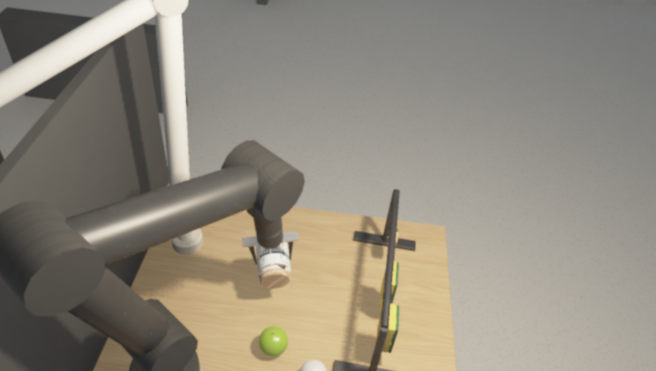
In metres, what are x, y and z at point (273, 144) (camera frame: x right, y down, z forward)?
(-0.269, -0.200, 2.589)

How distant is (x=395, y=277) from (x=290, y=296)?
265 mm

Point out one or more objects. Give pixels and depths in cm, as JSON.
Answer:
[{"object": "jar", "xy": [274, 266], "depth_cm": 112.9}]

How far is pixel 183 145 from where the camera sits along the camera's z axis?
1.087 metres

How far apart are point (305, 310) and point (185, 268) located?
1.001 feet

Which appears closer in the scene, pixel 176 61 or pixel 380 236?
pixel 176 61

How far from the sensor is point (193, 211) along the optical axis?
79.7 centimetres

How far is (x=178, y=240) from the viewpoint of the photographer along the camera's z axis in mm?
1278

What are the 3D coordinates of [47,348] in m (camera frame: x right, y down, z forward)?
(-0.479, 0.278, 0.895)

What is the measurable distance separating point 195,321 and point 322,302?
28.8 cm

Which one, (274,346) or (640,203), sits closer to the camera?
(274,346)

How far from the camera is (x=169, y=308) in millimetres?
1180

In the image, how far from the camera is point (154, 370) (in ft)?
3.004

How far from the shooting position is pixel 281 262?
113.8 cm

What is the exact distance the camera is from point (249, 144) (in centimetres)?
93.9

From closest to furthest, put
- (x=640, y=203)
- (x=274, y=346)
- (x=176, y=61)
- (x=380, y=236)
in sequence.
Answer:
(x=176, y=61), (x=274, y=346), (x=380, y=236), (x=640, y=203)

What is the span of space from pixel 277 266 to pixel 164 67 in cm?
46.3

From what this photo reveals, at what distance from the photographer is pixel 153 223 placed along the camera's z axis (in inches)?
29.45
